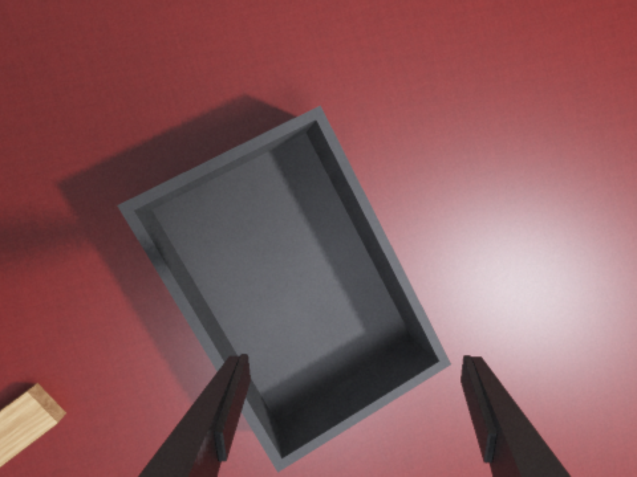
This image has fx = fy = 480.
Question: Depth of the tray at (289, 284) from the viewer?
Answer: 298 millimeters.

Question: How far away from the viewer does the block at (12, 428) sit?
Answer: 271 millimeters.

Question: What distance is the spot at (100, 142) from the camera at?
Answer: 281 millimeters.

